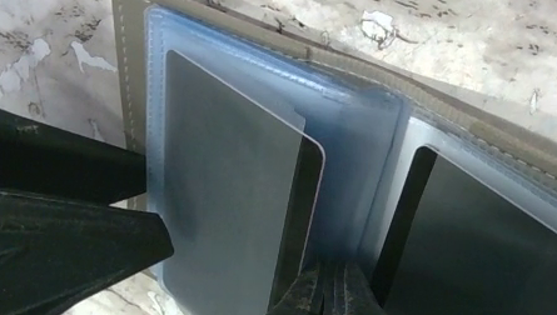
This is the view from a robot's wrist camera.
Comparing the sleeves at (498, 263) and pixel (278, 14), the smaller distance from the camera belongs to the sleeves at (498, 263).
The distance of the sleeves at (498, 263) from pixel (278, 14) is about 79 mm.
In this photo, of pixel (465, 149) and pixel (387, 296), the one closer to the camera is pixel (465, 149).
The distance from the camera to pixel (288, 148) is 139 mm.
